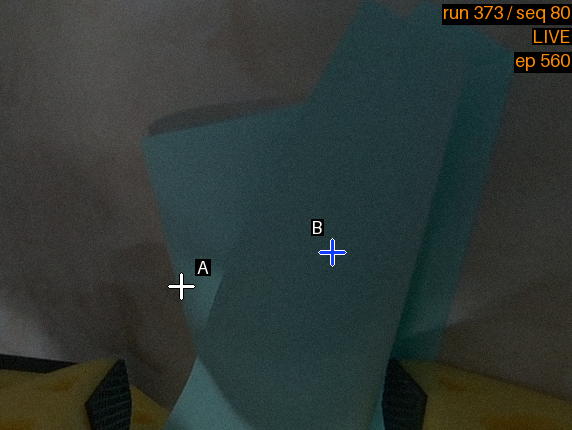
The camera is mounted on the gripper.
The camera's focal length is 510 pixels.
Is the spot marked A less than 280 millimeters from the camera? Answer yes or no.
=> yes
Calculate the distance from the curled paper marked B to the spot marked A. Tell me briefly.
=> Estimated: 57 millimeters.
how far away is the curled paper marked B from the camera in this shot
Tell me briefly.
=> 83 millimeters, roughly.
